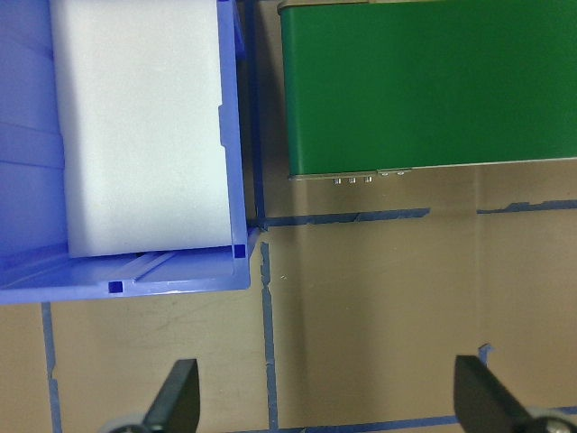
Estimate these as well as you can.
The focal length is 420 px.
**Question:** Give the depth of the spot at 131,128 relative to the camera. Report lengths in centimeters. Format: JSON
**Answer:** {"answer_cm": 41.2}

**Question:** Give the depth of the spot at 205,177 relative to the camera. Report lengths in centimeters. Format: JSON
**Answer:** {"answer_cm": 41.6}

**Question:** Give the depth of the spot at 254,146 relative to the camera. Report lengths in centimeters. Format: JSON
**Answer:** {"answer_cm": 44.8}

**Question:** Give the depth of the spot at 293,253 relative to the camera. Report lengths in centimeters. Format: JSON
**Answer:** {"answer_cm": 45.7}

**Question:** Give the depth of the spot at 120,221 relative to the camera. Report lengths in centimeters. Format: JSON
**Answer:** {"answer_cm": 41.6}

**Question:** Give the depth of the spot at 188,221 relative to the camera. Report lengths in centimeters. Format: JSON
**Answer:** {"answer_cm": 41.7}

